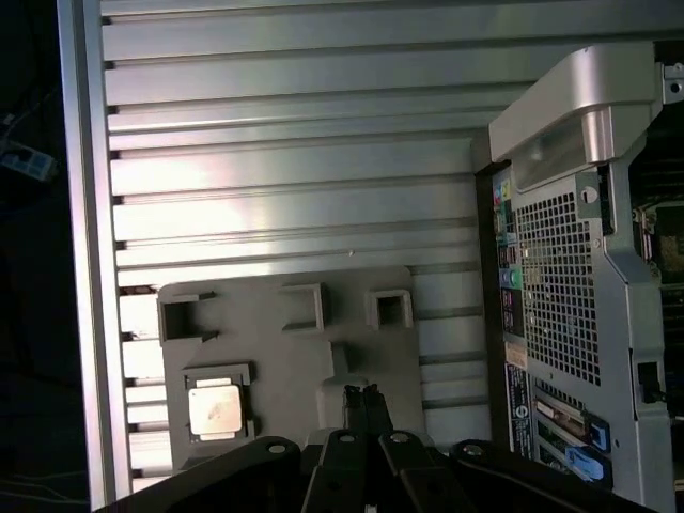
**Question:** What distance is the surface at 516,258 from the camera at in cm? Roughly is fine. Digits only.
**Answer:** 32

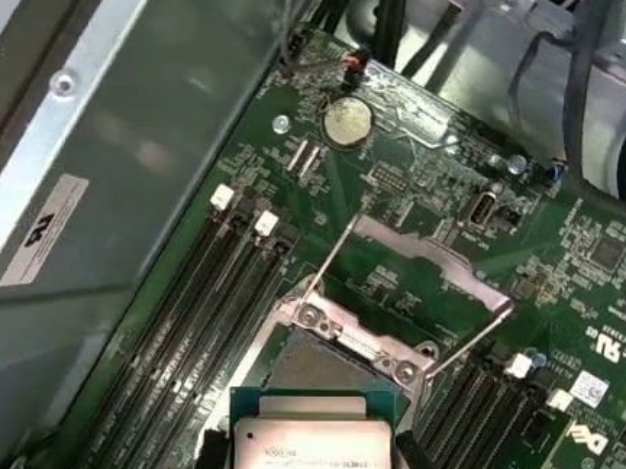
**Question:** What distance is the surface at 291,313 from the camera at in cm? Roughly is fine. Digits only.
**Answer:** 24

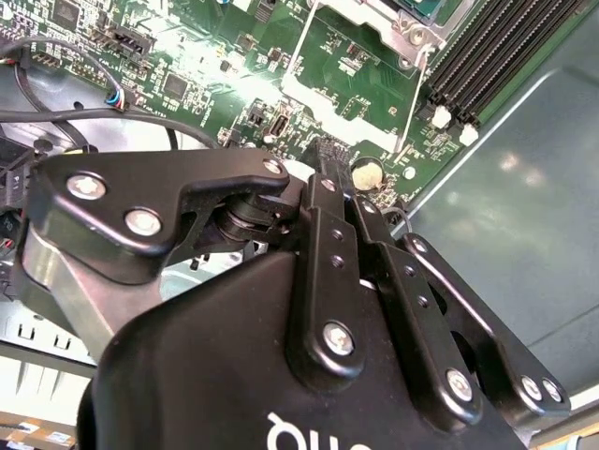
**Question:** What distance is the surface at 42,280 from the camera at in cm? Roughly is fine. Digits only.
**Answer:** 8

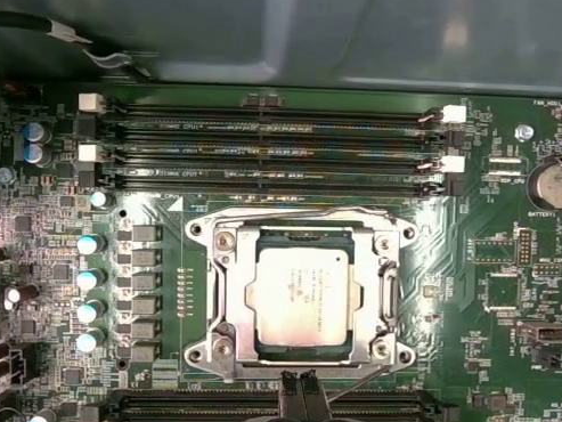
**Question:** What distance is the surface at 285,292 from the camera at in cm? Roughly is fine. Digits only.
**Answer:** 19

